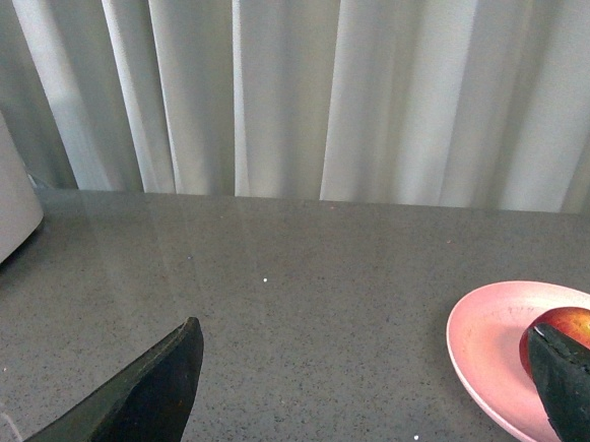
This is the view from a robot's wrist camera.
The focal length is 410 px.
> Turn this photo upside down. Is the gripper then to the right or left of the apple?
Right.
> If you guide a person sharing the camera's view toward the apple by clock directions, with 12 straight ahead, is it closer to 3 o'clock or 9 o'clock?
3 o'clock.
